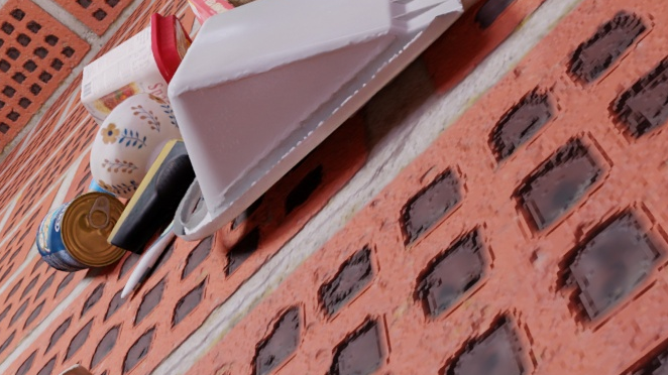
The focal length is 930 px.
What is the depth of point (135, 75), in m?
0.987
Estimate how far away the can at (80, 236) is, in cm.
97.7
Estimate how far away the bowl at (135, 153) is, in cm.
95.5
